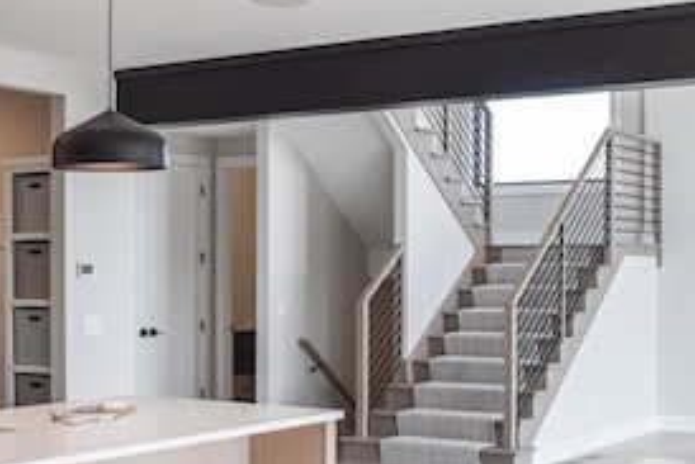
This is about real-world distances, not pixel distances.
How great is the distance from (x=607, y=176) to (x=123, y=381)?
4.64 metres

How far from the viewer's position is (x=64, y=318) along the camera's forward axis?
7593 mm

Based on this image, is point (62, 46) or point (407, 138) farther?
point (407, 138)

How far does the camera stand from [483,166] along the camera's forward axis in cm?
1142

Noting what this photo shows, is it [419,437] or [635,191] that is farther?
[635,191]

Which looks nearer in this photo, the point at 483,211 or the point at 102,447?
the point at 102,447

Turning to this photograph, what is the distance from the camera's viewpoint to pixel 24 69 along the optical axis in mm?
7361

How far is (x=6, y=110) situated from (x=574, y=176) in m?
5.18

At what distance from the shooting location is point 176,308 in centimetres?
1045

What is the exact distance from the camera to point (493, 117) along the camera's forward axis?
1174cm

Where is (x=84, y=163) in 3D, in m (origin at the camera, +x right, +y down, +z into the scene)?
(-0.99, -0.26, 4.79)

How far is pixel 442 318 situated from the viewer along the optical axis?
10461 millimetres

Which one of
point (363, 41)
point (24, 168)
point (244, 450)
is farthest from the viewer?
point (24, 168)

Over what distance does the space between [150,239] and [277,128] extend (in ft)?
4.49

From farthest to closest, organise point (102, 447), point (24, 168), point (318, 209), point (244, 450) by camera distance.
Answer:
point (318, 209) > point (24, 168) > point (244, 450) > point (102, 447)

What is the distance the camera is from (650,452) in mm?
9906

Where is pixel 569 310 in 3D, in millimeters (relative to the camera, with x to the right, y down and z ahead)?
(1740, 621, 10040)

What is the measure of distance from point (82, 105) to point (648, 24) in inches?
136

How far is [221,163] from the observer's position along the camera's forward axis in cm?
1081

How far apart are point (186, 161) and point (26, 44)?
3.47 meters

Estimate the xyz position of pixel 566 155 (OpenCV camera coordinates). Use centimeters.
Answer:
(203, -70, 1193)

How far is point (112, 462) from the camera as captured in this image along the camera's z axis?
442 centimetres

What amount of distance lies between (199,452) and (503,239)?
24.8 ft
